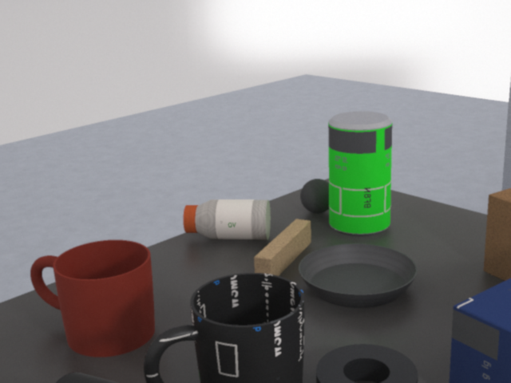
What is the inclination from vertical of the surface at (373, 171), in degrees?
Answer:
0
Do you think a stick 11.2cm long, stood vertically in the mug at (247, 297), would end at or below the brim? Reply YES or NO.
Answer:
NO
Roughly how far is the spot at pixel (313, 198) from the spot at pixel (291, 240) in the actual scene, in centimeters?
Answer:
11.8
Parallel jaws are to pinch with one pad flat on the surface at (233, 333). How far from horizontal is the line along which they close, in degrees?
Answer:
1
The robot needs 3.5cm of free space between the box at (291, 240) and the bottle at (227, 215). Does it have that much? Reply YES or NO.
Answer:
NO
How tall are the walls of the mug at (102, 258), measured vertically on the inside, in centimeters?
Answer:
6.5
